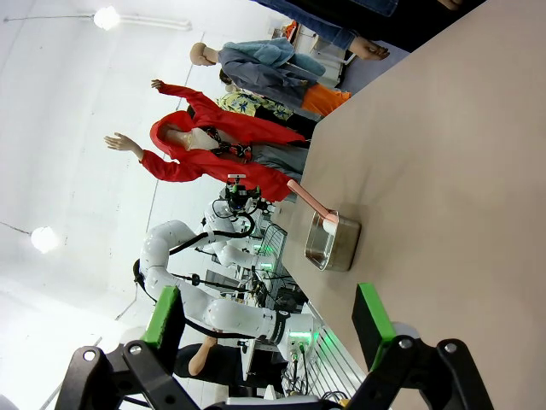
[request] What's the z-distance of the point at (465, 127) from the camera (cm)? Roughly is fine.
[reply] Approximately 36 cm
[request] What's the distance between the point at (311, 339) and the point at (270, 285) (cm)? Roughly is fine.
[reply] Approximately 109 cm
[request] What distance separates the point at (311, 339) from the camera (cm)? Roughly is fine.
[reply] Approximately 104 cm
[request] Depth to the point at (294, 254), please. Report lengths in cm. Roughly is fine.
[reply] Approximately 109 cm
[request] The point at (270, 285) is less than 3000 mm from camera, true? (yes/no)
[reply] Yes
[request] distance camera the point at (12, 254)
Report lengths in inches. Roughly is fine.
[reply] Approximately 147 in
